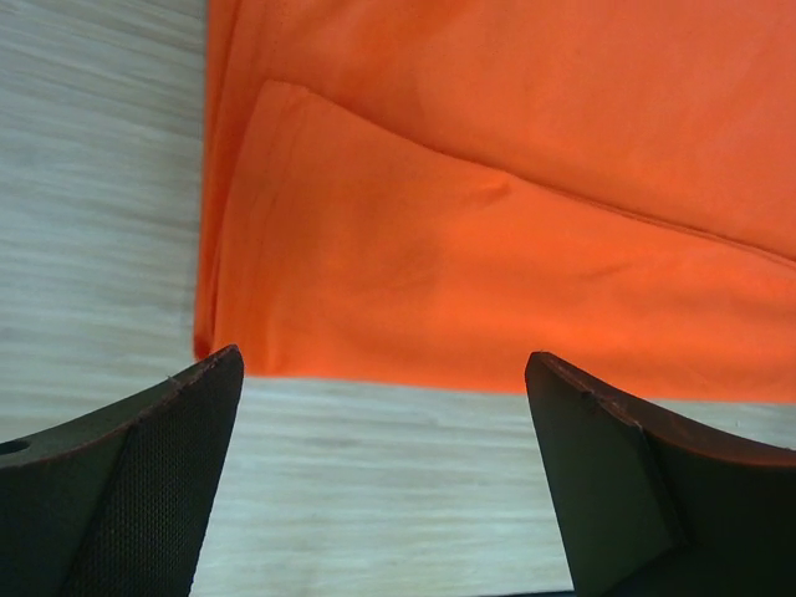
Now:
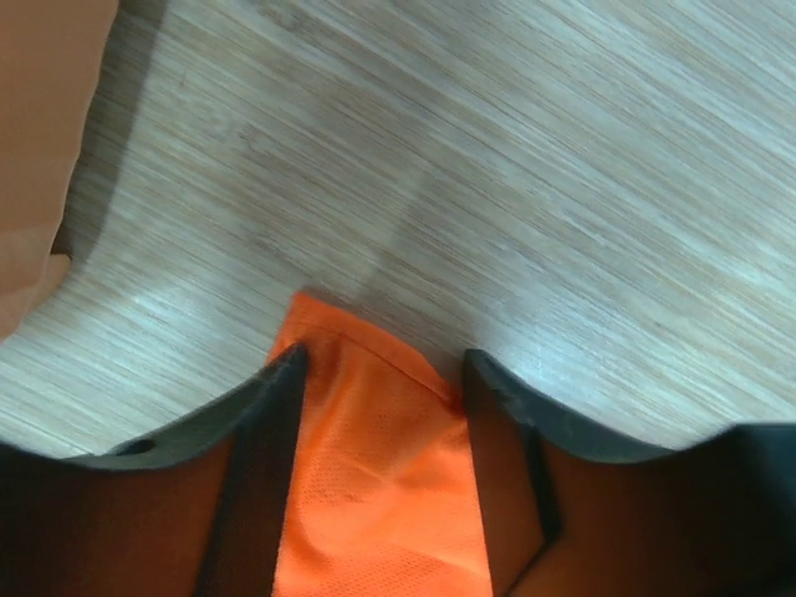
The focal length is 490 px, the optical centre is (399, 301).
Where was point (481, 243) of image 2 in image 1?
out of view
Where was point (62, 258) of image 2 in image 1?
out of view
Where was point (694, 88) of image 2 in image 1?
out of view
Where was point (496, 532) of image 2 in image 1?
on the gripper
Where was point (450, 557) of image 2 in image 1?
out of view
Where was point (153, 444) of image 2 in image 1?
on the gripper
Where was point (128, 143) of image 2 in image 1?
out of view
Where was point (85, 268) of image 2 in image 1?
out of view
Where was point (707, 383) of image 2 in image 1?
out of view
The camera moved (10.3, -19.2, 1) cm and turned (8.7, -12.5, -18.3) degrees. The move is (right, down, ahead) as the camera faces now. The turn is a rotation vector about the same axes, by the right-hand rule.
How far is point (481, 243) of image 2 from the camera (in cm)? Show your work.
Match in image 1: out of view, so can't triangulate
Depth by eye ≈ 14.4 cm
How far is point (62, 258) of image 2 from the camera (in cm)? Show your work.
Match in image 1: out of view, so can't triangulate
Depth by eye ≈ 14.0 cm
